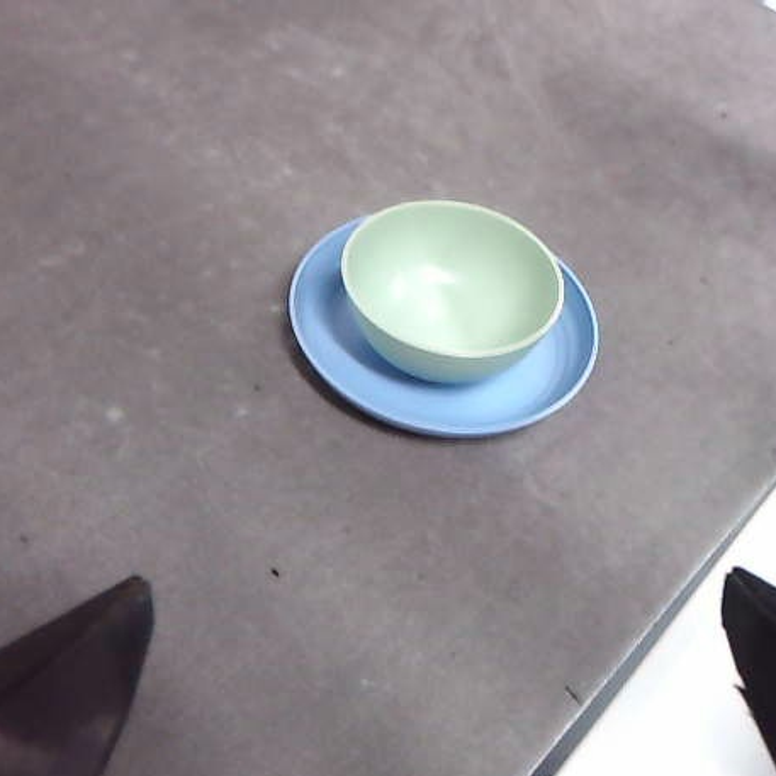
How far does the hand have to reach forward to get level with the green bowl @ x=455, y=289, in centimetres? Roughly 41.5 centimetres
Does the blue plate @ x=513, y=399 lie closer than 70 centimetres to the tips of the claw? Write 1 for yes and 0 for no. 1
To get my fingers lined up with the green bowl, which way and how far do I move sideways, in centimetres? Right 0.9 centimetres
